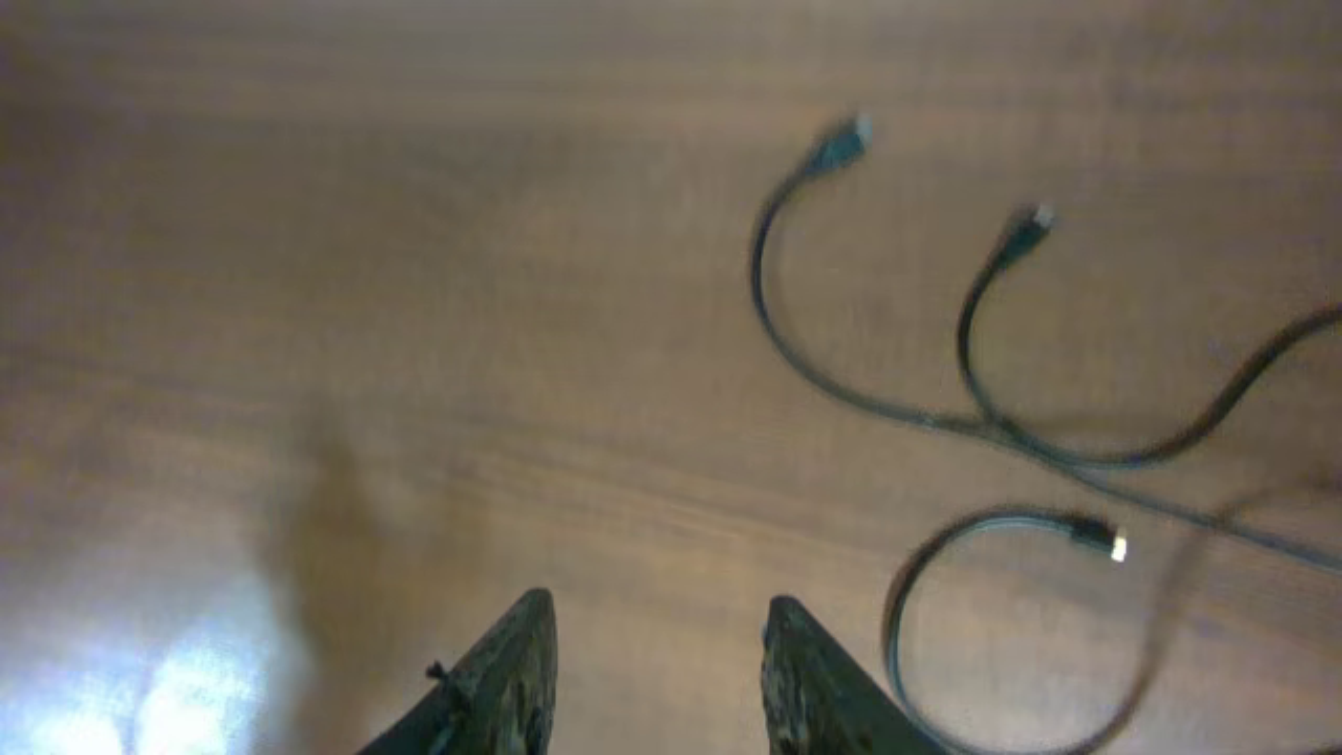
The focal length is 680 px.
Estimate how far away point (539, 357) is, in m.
0.480
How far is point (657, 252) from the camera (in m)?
0.480
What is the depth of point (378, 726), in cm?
44.6
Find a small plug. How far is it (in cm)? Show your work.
Position in the image: (846, 139)
Edges: (803, 164), (870, 130)
Apparent size = sqrt((870 - 803)^2 + (164 - 130)^2) = 75 px
Real size: about 4.9 cm
Distance = focal length * real size / apparent size = 680 * 4.9 / 75 = 44.4 cm
